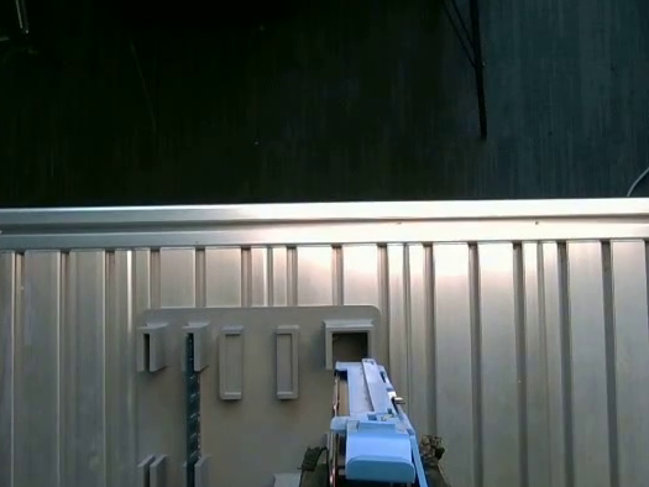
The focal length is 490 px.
How far does the disk located at (377, 454) lie from the point of view of this shot? [centimeters]
Looks like 12.6cm.
distance from camera to the grey fixture plate located at (254, 418)? [centimeters]
I'd estimate 40.5cm.
Along the viewing direction, how far away is point (212, 354)? [centimeters]
Roughly 40.8cm.
Given point (147, 119) and point (63, 429), return the one farther from the camera.
Probably point (147, 119).
Which of point (362, 211) and point (80, 99) is the camera farther from?
Point (80, 99) is deeper.
Does the camera see point (221, 451) from a shorter distance than point (0, 103)? Return a boolean.
true
Measure the straight-line distance from point (362, 211) to the disk located at (377, 454). [centimeters]
They're about 31.0cm apart.
Can you measure the grey fixture plate located at (254, 418) to point (63, 429)? [centimeters]
About 16.5cm apart.
